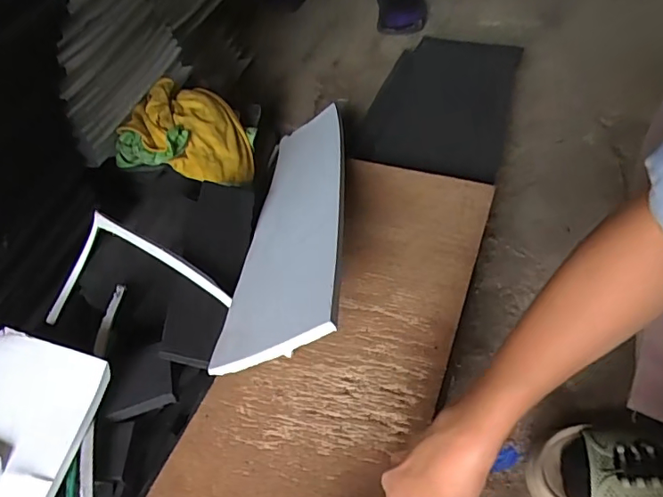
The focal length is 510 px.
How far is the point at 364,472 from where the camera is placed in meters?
0.479

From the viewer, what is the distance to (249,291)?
0.541 m

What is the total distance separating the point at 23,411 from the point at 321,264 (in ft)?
1.091

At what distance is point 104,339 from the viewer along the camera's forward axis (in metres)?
0.563

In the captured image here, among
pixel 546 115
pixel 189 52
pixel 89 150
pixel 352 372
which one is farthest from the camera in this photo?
pixel 189 52

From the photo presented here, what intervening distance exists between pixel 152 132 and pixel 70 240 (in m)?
0.198

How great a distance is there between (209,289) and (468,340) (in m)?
0.332

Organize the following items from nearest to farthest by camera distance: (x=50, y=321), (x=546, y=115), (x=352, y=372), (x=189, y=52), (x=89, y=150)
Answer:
(x=352, y=372) → (x=50, y=321) → (x=89, y=150) → (x=546, y=115) → (x=189, y=52)

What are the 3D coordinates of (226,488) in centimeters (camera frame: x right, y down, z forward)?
(-9.8, 22.4, 46.7)

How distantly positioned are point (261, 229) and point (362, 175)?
0.165 m

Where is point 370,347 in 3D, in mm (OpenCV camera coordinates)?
(42, 109, 566)

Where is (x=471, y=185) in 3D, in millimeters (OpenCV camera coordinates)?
(193, -87, 726)

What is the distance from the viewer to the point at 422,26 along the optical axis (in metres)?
1.352

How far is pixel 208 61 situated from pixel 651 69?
1.215 meters

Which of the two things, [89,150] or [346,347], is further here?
[89,150]

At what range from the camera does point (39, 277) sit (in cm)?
66.8

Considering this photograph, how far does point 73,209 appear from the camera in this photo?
0.691m

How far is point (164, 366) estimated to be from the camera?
1.702 feet

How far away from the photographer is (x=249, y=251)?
627mm

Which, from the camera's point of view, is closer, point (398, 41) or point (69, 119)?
point (69, 119)

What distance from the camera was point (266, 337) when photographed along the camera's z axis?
18.17 inches

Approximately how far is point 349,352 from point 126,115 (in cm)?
49.9

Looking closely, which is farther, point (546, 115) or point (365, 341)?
point (546, 115)
